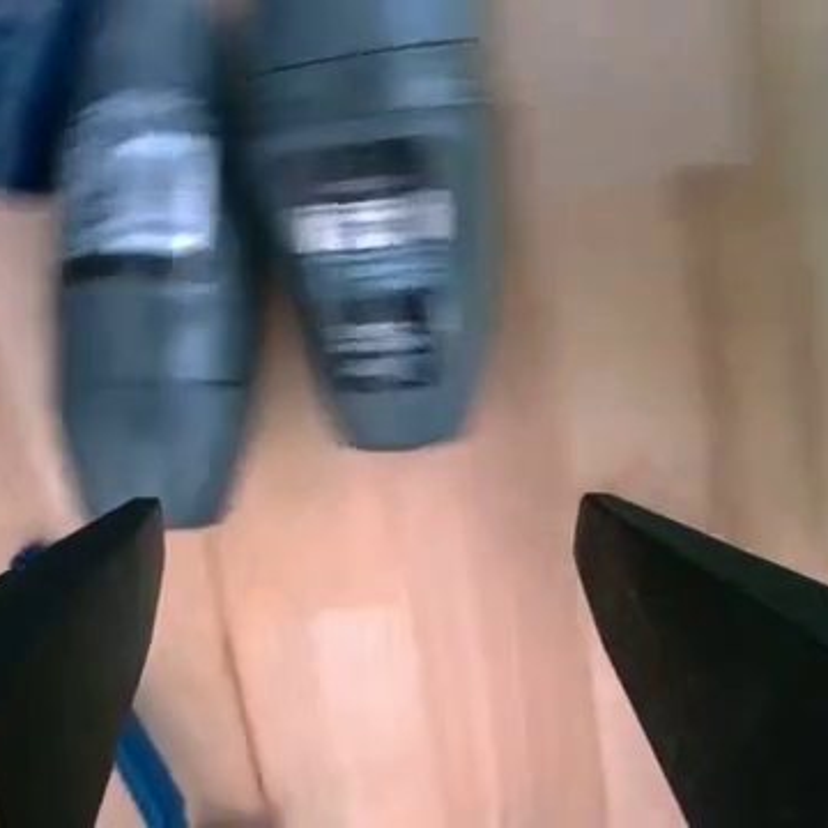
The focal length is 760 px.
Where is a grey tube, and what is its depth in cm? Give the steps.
Location: (366, 219)
Edges: (270, 225), (491, 225)
Size in the image = 491 − 270 = 221 px
Real size ≈ 4.0 cm
Depth = focal length × real size ÷ size in the image = 760 × 4.0 ÷ 221 = 13.8 cm
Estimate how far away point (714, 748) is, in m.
0.08
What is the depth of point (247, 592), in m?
0.20
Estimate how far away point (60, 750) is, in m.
0.07
